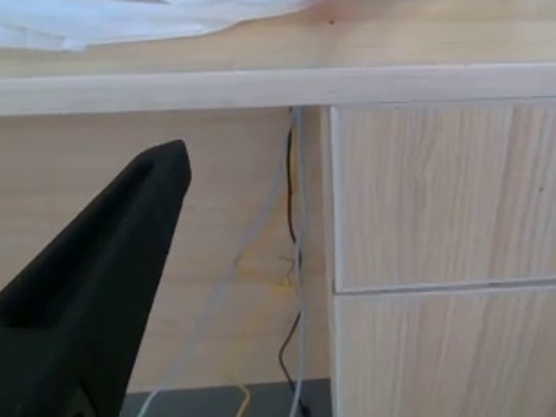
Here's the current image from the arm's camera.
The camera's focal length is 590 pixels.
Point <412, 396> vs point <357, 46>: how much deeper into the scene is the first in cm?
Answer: 17.0 centimetres
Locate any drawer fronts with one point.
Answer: <527, 191>
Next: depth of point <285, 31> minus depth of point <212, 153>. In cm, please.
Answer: -55.8 centimetres
